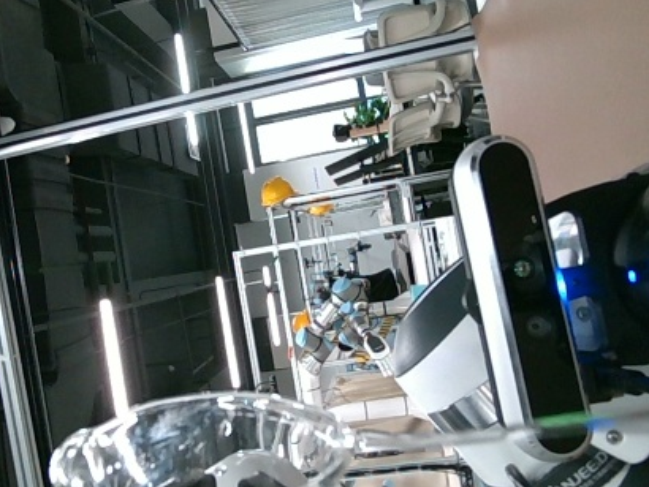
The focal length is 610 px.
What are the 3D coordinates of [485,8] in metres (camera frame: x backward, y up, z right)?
(-1.137, 0.425, 0.288)

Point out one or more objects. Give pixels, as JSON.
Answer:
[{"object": "clear glass cup", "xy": [198, 479]}]

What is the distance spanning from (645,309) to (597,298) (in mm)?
13

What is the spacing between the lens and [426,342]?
271 millimetres

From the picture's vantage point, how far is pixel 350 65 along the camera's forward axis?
1288mm

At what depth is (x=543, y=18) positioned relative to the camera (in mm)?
833

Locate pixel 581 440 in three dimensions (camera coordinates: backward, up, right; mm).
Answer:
(-191, -60, 78)

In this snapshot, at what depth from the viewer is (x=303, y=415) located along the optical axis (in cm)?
12.7

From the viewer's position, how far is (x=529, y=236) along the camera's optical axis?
0.188m

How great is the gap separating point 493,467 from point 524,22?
81.2cm

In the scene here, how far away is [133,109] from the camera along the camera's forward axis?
1.305 meters

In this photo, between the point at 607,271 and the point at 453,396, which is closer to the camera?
the point at 607,271

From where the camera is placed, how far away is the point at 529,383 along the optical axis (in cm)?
18.5

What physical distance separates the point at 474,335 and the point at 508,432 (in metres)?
0.067

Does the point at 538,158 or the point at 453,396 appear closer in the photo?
the point at 453,396

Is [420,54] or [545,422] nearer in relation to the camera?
[545,422]

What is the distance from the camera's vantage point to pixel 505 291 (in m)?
0.187

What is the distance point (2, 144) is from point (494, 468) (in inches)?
53.97
